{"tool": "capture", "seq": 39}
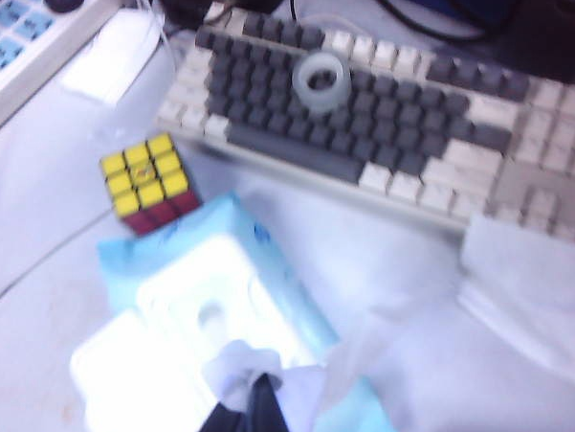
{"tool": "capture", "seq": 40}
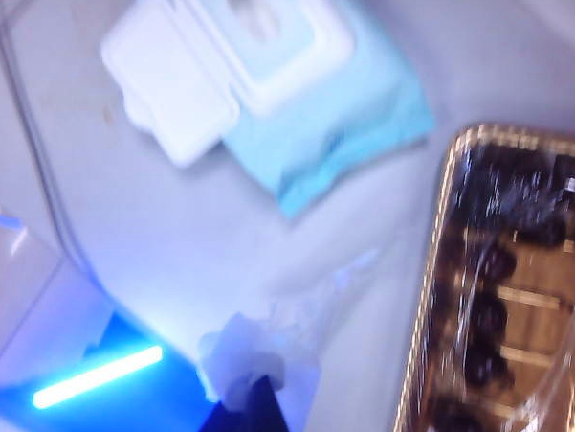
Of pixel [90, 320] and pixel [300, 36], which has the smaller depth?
Pixel [300, 36].
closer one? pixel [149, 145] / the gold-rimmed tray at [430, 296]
The gold-rimmed tray at [430, 296].
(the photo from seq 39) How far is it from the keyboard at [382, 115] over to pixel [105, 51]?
About 0.305 metres.
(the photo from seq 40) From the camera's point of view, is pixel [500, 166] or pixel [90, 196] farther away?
Pixel [90, 196].
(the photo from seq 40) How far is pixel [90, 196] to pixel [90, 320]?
About 0.093 metres.
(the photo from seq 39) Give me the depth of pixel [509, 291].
About 0.307 metres.
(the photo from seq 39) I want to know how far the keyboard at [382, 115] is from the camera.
About 0.344 metres.
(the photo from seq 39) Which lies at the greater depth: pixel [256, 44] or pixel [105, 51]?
Pixel [105, 51].
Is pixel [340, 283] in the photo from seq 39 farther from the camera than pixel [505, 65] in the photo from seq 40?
Yes.
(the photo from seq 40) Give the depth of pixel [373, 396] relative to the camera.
About 0.300 metres.
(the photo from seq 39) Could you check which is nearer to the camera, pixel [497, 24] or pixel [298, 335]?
Pixel [298, 335].
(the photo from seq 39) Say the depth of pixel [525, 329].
About 0.308 metres.
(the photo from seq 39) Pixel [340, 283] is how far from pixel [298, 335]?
About 0.073 metres.
